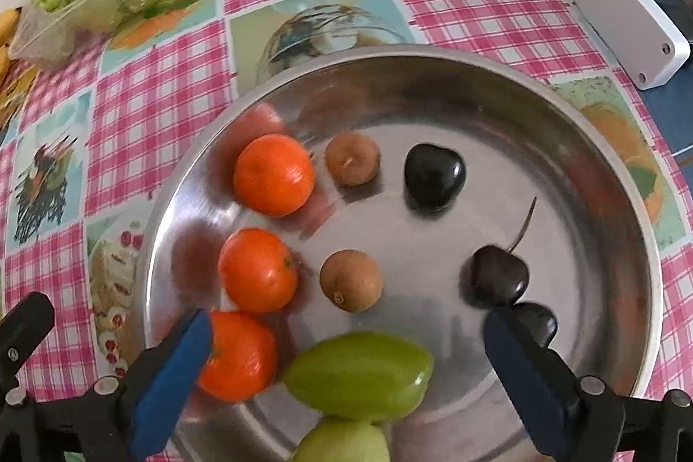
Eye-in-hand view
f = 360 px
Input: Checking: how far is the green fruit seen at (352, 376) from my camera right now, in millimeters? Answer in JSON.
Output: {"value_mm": 119}
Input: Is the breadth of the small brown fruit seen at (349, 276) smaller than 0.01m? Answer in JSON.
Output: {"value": false}
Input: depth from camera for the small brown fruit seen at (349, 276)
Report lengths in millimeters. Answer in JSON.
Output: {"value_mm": 138}
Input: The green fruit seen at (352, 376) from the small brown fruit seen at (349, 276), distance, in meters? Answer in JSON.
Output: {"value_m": 0.039}
